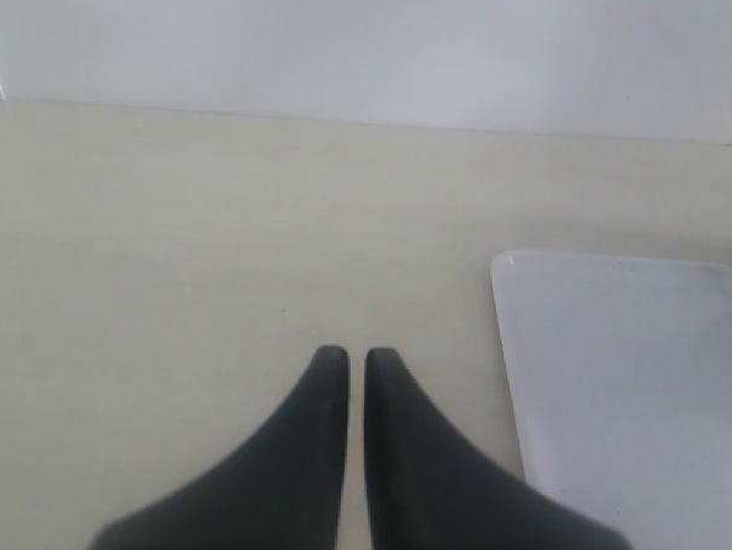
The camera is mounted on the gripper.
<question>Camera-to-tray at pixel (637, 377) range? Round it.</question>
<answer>15 in</answer>
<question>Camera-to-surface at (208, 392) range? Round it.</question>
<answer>14 in</answer>
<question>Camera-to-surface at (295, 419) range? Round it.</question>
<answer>3 in</answer>
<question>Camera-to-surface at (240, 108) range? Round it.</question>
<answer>27 in</answer>
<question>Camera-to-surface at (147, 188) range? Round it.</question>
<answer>22 in</answer>
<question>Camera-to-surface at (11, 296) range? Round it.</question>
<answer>16 in</answer>
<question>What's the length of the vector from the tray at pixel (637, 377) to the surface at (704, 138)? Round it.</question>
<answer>16 in</answer>
